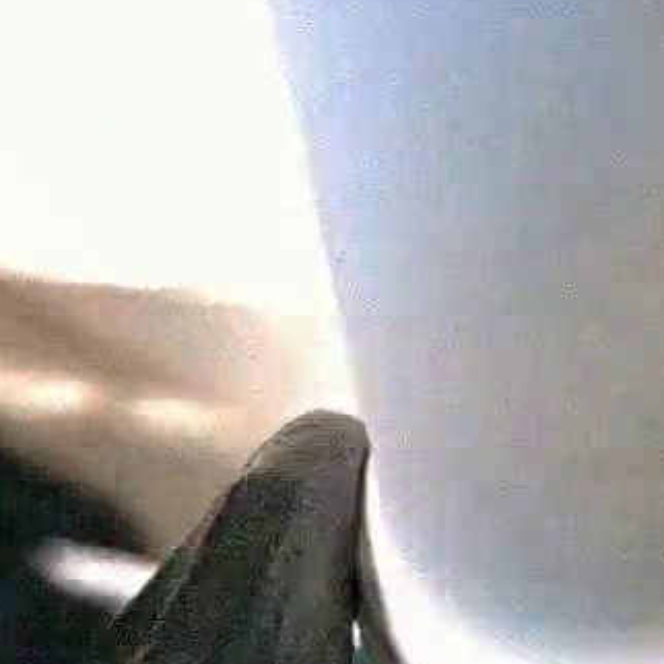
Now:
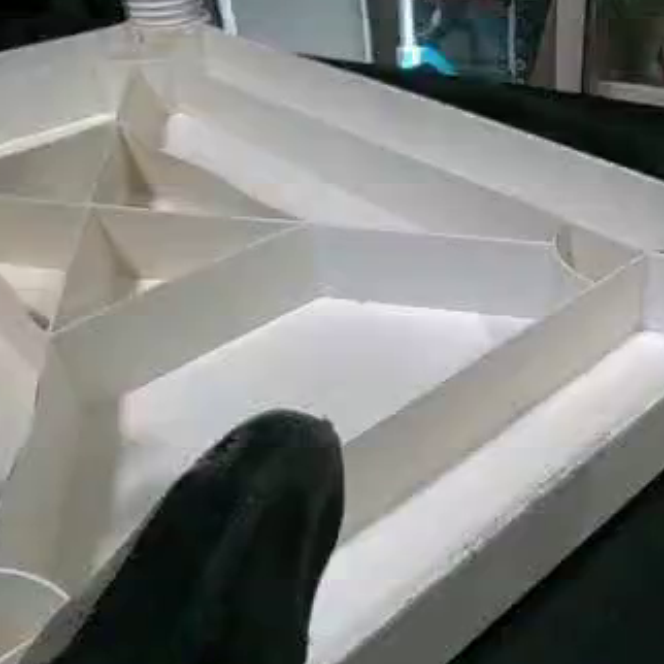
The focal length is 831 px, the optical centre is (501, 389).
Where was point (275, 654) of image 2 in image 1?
on the gripper
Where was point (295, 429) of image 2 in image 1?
on the gripper
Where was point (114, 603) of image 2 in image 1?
on the gripper
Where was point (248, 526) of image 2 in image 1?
on the gripper
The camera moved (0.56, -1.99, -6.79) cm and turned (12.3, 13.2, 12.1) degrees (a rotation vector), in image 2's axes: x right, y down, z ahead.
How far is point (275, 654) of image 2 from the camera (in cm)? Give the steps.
In image 1: it moves with the camera, so can't triangulate
Depth ≈ 7.5 cm
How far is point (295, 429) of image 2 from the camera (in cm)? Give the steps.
In image 1: it moves with the camera, so can't triangulate
Depth ≈ 8.8 cm
